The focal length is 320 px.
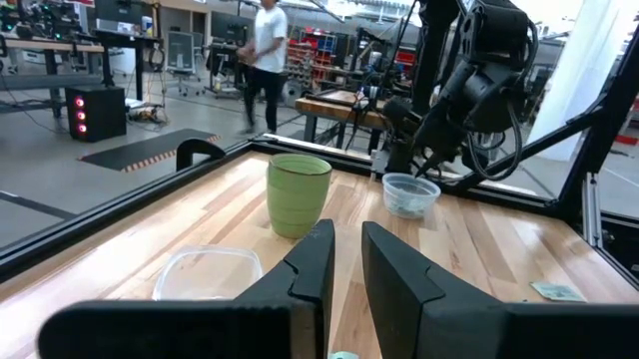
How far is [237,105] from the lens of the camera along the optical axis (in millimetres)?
5123

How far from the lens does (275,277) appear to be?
0.067 metres

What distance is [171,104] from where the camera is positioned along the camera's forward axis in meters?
4.732

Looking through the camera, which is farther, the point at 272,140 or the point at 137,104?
the point at 137,104

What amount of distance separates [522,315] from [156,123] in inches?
186.74

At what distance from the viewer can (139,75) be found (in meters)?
4.032

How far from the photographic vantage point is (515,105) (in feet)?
1.298

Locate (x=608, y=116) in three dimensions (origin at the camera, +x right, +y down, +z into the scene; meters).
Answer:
(0.577, -0.133, 0.643)

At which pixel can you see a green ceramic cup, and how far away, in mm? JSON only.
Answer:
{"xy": [298, 194], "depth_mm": 453}

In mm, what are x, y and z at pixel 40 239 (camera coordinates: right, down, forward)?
(-331, 68, 376)

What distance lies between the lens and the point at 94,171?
268.9cm

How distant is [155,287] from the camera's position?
0.352 m

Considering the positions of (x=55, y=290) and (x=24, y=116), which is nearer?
(x=55, y=290)

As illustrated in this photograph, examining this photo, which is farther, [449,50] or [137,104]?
[137,104]

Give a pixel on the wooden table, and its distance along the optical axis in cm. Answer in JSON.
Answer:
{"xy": [479, 239], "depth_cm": 57.4}

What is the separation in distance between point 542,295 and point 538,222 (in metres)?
0.293

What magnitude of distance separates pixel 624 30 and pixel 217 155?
461.8cm

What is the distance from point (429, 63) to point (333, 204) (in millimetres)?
343

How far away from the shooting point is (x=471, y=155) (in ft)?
1.635
